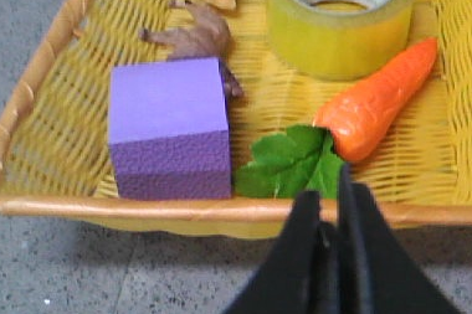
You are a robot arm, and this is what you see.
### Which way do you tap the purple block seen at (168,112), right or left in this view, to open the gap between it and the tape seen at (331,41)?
left

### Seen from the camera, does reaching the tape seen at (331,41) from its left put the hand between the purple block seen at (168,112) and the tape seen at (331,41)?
yes

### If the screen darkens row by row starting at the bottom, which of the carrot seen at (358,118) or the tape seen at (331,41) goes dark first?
the carrot

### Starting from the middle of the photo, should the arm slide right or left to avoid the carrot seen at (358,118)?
left

